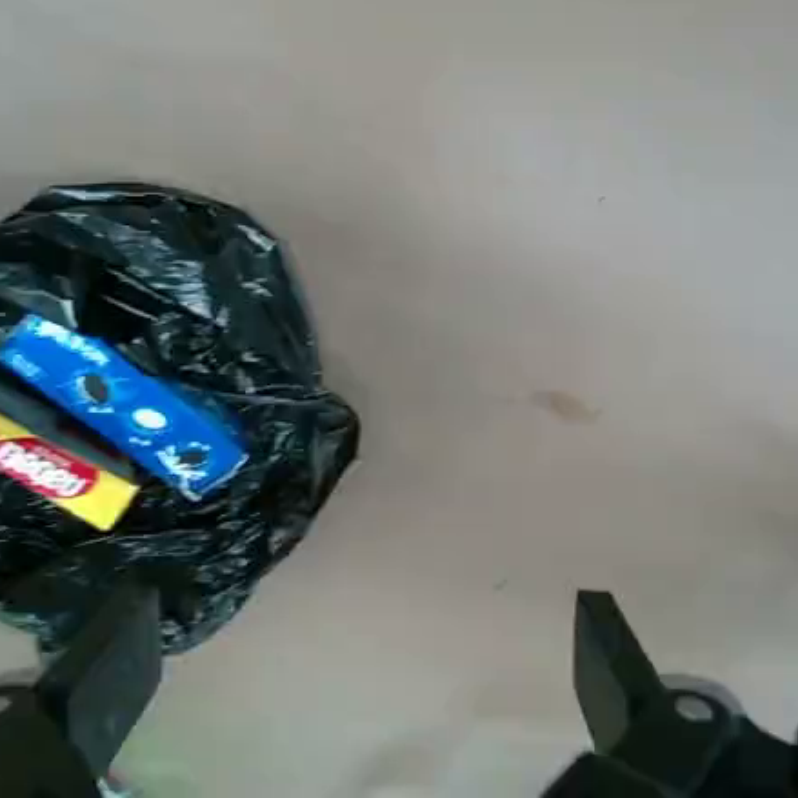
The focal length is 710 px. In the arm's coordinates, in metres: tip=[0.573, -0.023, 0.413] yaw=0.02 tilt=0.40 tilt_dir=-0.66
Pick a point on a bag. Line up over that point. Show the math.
Bag: pixel (233, 362)
Spot straight below the gripper: (237, 256)
Error right in the picture ≈ -0.011 m
Error up in the picture ≈ -0.059 m
Picture right, in the arm's axes = (cos(yaw), sin(yaw)) = (cos(0.02), sin(0.02)) = (1.000, 0.020)
Picture up, in the arm's axes = (-sin(yaw), cos(yaw)) = (-0.020, 1.000)
Move = error right × picture right + error up × picture up = -0.011 × (1.000, 0.020) + (-0.059) × (-0.020, 1.000) = (-0.010, -0.059) m
Target = tip + move = (0.573, -0.023) + (-0.010, -0.059) = (0.563, -0.082) m
Distance to move = √((-0.010)² + (-0.059)²) = 0.060 m
Lined up already (within 0.02 m)? 0.060 ≥ 0.02, so no
